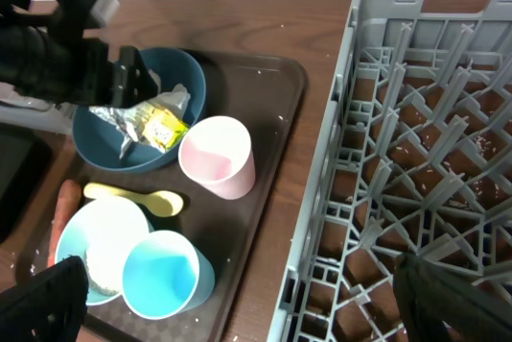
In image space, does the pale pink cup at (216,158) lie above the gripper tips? yes
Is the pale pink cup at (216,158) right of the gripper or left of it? left
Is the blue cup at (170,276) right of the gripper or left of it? left
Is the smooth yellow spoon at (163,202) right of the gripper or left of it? left
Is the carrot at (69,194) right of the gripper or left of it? left
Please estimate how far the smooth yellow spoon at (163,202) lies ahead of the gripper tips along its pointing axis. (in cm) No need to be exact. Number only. 27
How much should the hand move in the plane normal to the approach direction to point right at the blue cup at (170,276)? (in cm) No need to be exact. left: 7; down: 18
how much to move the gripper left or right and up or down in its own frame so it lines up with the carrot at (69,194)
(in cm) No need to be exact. left: 22; down: 14
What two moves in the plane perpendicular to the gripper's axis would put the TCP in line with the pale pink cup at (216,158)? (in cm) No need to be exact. left: 2; down: 7
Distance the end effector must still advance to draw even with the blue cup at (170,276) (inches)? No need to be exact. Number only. 8
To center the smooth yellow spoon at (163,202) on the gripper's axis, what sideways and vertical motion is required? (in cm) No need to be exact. left: 9; down: 13
